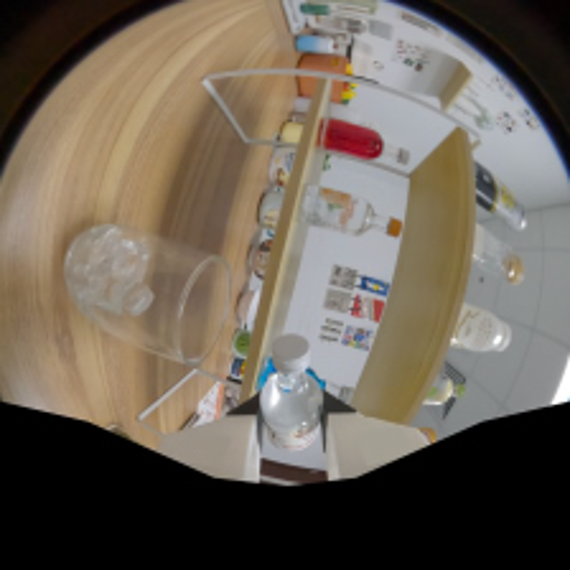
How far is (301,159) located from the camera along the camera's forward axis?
162 millimetres

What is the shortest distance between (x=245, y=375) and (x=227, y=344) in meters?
0.458

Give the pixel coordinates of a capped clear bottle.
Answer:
(291, 405)

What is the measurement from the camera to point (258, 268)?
58.2 centimetres

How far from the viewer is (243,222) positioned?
492 mm

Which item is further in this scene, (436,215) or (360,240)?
(360,240)

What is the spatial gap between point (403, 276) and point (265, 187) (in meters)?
0.446

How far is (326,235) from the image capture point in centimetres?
195.0

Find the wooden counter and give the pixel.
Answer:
[115,153]

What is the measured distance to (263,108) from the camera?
36.6 cm

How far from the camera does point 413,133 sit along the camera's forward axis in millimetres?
929

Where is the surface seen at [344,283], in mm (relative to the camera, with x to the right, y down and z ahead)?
(540, -26, 1967)

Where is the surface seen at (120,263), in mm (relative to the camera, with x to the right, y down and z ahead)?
(-85, -12, 91)

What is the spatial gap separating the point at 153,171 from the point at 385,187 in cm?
213.3

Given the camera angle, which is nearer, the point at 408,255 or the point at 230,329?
the point at 408,255

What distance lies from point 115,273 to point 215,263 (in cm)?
5.8

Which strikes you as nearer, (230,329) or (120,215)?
(120,215)

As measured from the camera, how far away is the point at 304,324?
2057mm

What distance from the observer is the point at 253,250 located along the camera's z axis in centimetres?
61.5
